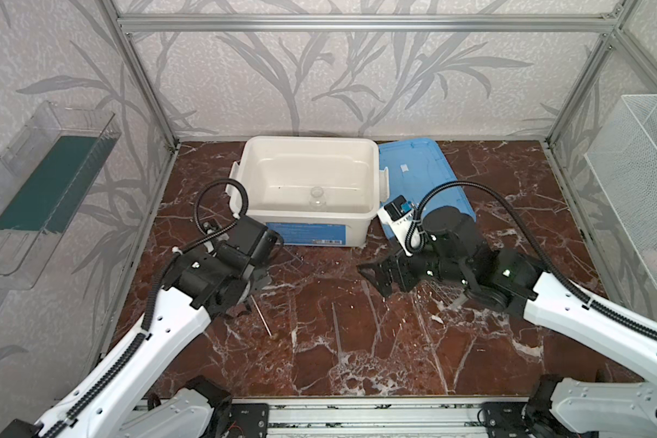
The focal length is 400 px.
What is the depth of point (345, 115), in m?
1.22
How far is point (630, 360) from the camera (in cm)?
45.6
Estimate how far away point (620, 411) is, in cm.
53.0
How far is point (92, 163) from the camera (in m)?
0.71
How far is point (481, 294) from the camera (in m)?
0.54
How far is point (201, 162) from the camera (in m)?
1.19
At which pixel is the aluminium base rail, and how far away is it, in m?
(451, 427), 0.786 m
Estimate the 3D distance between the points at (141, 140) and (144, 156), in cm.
4.9
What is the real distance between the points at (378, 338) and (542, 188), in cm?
63.4
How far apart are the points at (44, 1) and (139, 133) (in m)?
0.41
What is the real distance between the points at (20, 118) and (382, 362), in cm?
81.9
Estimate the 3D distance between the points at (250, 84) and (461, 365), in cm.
87.4
